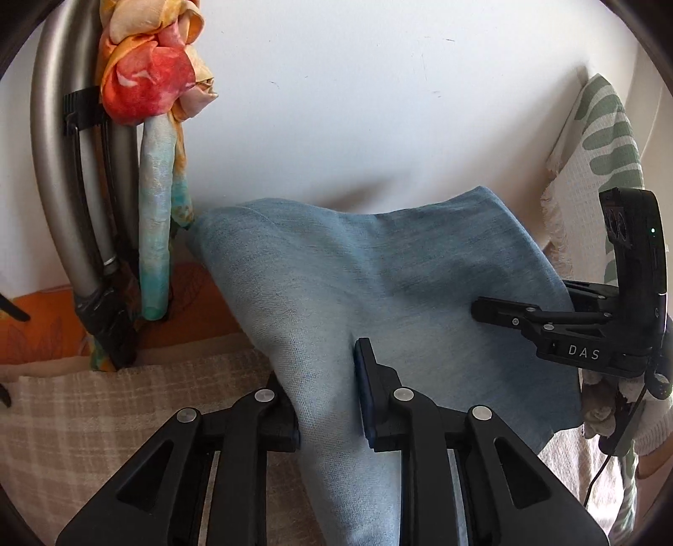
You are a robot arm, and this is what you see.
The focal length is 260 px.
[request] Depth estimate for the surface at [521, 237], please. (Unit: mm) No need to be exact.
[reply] 156 millimetres
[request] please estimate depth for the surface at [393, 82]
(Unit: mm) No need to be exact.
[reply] 155 millimetres
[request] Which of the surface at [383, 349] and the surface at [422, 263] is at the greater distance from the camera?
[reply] the surface at [422, 263]
